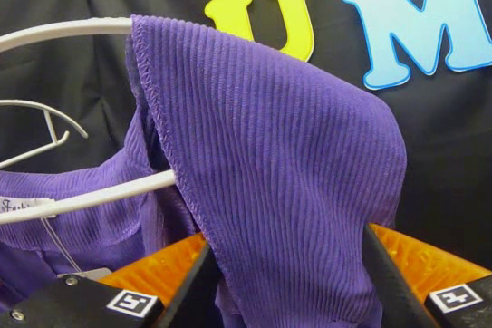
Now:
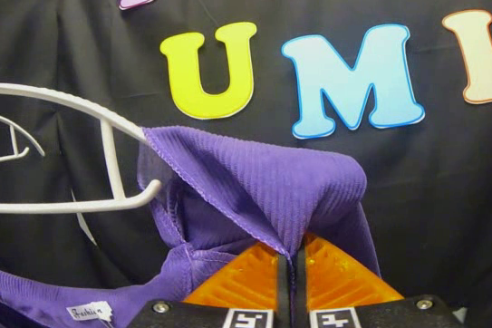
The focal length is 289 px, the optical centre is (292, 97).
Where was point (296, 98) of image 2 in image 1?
[364, 45]
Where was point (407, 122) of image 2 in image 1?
[485, 64]
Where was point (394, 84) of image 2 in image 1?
[467, 23]
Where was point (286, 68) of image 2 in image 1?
[349, 14]
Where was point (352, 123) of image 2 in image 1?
[427, 68]
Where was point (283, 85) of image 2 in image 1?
[348, 33]
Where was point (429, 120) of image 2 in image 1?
out of view
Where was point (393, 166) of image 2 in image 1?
[474, 112]
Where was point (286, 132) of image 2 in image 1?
[359, 85]
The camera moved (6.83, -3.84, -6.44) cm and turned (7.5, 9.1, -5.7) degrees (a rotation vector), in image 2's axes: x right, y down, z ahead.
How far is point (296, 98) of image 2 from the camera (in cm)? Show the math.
Same point in image 1: (364, 45)
Lens distortion: too large to triangulate
Depth ≈ 79.3 cm
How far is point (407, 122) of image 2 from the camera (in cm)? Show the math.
Same point in image 1: (485, 64)
Lens distortion: too large to triangulate
Depth ≈ 72.1 cm
